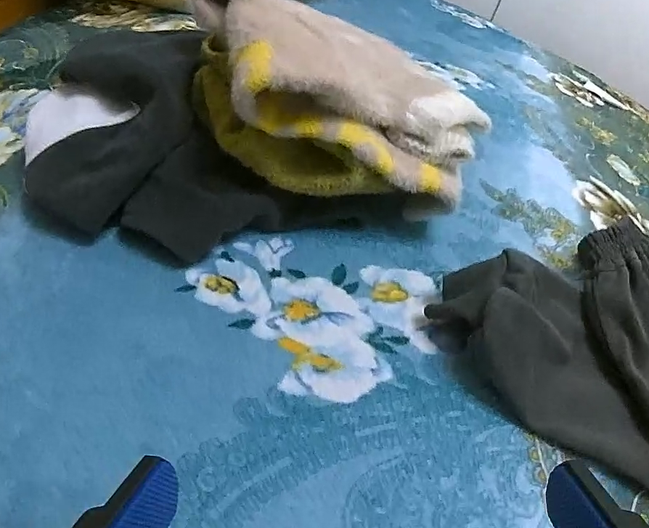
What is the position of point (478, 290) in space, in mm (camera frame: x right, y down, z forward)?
(118, 19, 328)

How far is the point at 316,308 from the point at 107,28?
0.68 m

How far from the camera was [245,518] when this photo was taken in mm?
224

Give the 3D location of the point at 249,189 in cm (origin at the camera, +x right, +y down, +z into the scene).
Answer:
(-6.2, -6.3, 36.5)

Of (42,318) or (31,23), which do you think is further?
(31,23)

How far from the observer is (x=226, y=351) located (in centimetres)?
30.1

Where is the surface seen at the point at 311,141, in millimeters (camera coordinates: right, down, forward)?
(-11, -98, 347)

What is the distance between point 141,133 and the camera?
34.2cm

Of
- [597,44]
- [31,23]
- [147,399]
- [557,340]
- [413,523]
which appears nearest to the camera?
[413,523]

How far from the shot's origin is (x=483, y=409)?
298mm

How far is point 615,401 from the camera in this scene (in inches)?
11.95

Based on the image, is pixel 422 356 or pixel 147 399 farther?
pixel 422 356

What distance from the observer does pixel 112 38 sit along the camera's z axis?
399 mm

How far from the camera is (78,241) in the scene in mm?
342

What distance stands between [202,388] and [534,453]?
241 millimetres

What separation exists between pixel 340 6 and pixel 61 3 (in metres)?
0.62

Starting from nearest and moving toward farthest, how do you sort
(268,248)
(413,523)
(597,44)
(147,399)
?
(413,523) < (147,399) < (268,248) < (597,44)

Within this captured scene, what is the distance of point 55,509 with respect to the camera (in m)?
0.20

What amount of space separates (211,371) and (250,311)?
0.191 ft

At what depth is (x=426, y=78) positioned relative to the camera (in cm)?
42.6

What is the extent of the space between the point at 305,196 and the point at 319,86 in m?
0.10

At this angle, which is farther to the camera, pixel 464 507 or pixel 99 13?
pixel 99 13

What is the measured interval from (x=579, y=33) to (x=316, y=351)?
5.172ft
